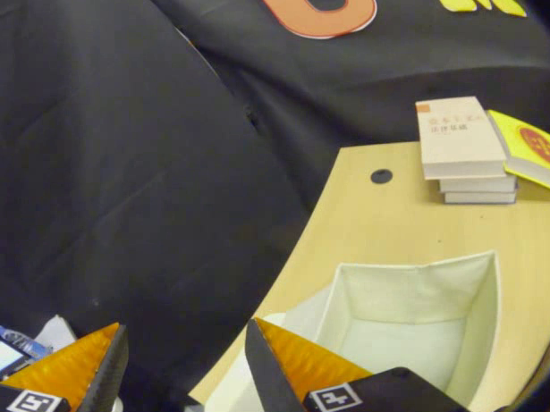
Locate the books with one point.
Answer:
[462, 147]

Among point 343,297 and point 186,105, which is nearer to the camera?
point 343,297

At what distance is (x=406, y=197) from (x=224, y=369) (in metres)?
0.563

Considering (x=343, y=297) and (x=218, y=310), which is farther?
(x=218, y=310)

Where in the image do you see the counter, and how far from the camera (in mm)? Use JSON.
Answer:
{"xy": [377, 217], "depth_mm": 626}

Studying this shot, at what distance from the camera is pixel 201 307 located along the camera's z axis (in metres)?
0.949

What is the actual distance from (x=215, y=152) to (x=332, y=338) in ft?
2.260

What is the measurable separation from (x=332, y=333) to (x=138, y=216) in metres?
0.648

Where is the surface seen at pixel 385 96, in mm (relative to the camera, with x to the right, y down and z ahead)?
(337, -336, 715)

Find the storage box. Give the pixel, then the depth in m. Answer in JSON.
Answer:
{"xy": [409, 312], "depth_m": 0.367}

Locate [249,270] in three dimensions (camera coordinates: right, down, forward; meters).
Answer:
(-0.086, 0.267, 1.029)

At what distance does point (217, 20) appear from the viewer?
66.9 centimetres

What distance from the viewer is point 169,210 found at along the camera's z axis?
31.72 inches

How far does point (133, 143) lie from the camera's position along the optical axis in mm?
692

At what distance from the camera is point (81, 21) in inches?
19.42

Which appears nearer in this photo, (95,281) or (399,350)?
(399,350)

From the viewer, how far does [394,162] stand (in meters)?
0.733

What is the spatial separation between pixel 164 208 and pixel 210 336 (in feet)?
2.043

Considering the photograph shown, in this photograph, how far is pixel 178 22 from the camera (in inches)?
27.39

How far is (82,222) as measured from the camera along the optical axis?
658 mm
